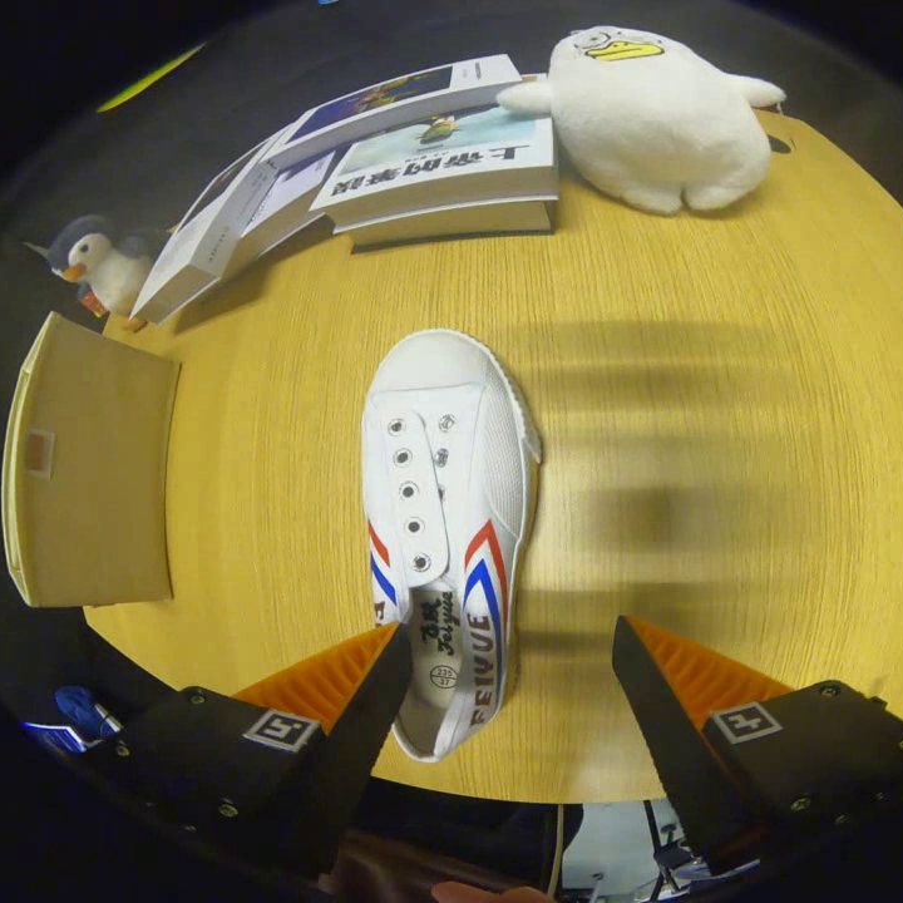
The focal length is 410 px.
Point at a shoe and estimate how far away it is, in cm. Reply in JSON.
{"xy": [452, 453], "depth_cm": 18.3}
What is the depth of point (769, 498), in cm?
20.3
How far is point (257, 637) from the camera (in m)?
0.26
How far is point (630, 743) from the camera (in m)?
0.20
